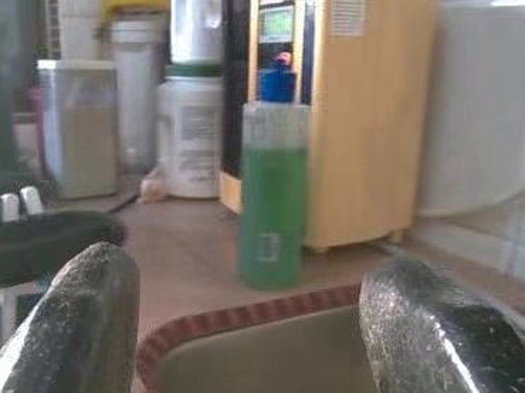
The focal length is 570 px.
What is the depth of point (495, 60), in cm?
56.9
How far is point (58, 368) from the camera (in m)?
0.064
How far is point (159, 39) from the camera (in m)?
0.994
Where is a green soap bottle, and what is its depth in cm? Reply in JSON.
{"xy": [275, 124], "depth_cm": 49.7}
